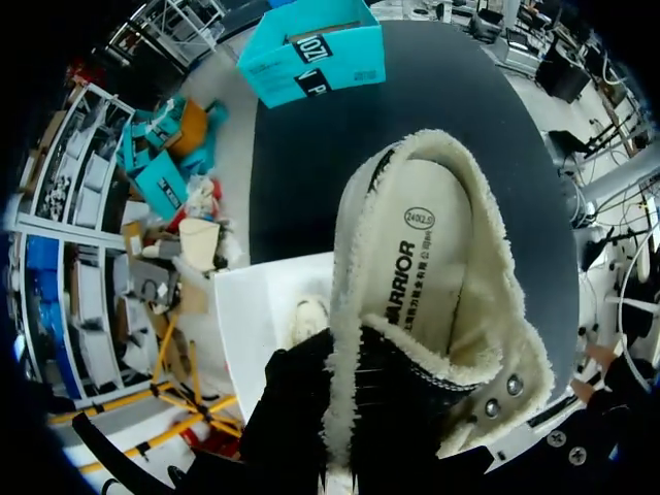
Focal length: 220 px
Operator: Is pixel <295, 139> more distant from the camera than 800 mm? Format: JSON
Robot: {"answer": false}
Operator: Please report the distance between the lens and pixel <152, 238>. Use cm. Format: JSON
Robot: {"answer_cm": 118.1}
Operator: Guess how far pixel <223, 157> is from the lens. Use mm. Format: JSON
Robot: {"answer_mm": 1255}
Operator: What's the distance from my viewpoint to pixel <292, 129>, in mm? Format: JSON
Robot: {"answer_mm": 404}
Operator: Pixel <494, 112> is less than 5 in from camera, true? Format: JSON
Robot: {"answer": false}
